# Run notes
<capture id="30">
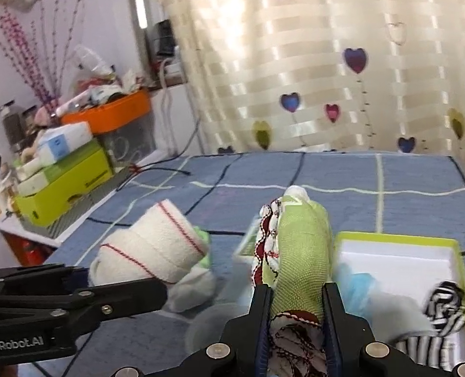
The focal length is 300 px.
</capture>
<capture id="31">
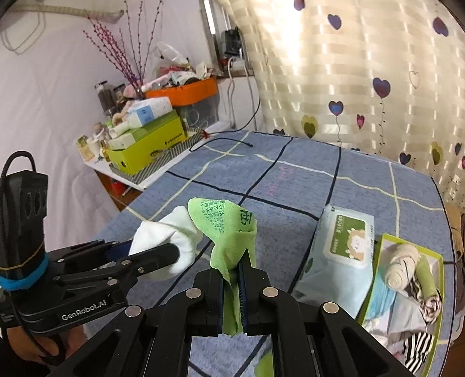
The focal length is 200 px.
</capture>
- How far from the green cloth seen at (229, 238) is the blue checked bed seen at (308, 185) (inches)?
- 14.0 inches
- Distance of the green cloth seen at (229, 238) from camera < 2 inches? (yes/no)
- No
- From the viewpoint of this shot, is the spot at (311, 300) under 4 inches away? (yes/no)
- No
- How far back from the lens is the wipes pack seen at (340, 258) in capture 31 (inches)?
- 7.8 inches
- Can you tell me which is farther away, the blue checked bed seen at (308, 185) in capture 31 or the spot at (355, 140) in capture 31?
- The spot at (355, 140) in capture 31
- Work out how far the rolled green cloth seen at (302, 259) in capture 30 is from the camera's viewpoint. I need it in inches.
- 4.8 inches
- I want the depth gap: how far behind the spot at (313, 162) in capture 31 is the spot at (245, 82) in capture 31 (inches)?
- 8.3 inches
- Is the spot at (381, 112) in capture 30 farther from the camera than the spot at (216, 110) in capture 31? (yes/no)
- No
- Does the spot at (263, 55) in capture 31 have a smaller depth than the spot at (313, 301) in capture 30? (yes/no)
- No
